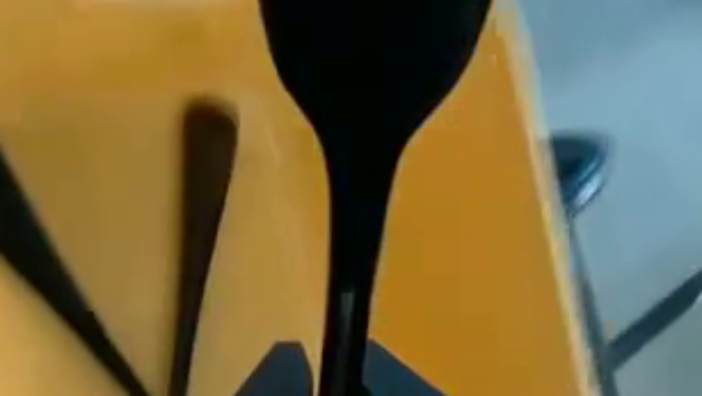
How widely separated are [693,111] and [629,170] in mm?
403

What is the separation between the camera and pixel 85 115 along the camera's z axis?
18.6 cm

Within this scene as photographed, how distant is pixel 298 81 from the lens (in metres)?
0.085

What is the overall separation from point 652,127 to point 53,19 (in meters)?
2.157

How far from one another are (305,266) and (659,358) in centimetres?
198.8

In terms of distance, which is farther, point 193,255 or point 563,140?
point 563,140

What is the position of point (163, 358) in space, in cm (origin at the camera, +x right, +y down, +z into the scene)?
(-5.0, 4.3, 19.2)

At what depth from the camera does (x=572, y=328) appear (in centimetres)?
18.1

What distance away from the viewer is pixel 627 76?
6.792ft

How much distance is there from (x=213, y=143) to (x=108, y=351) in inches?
2.57

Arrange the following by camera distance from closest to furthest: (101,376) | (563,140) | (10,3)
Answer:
(10,3) < (101,376) < (563,140)

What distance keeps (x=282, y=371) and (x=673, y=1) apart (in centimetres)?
243.1

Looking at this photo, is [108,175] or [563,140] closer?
[108,175]

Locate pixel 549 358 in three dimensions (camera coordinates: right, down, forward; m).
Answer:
(0.047, 0.039, 0.184)

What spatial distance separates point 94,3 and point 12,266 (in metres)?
0.067

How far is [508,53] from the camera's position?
0.570 feet

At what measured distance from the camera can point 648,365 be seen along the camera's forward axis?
196.0 centimetres

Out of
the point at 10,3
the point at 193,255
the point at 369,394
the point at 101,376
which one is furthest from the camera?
the point at 193,255

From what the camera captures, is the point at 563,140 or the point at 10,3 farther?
the point at 563,140

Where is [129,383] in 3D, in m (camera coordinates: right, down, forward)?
(-0.058, 0.048, 0.185)

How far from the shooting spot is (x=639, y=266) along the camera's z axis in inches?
78.67

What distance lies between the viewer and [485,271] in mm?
189

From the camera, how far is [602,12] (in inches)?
80.07
